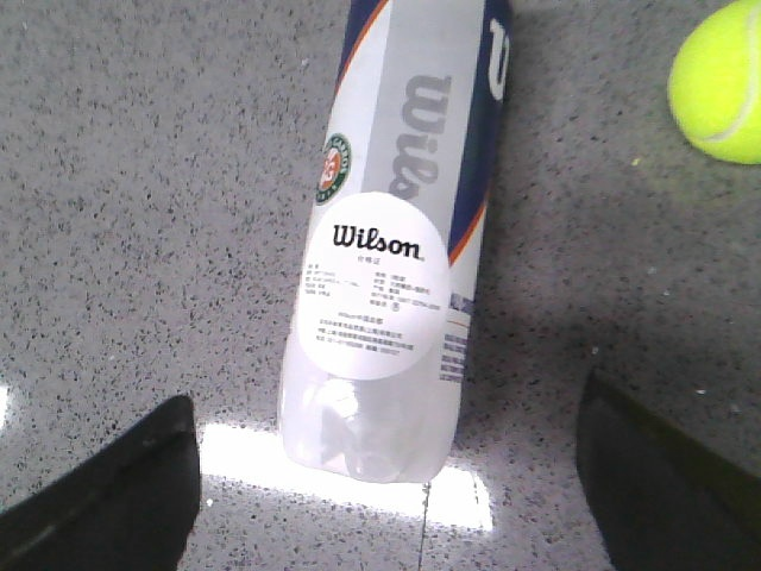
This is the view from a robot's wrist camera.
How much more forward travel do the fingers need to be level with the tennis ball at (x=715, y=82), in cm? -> 11.5 centimetres.
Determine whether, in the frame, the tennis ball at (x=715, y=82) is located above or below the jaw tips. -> Above.
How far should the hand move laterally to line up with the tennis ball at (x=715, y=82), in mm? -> 116 millimetres to the right.
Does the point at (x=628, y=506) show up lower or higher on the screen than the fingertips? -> Lower.
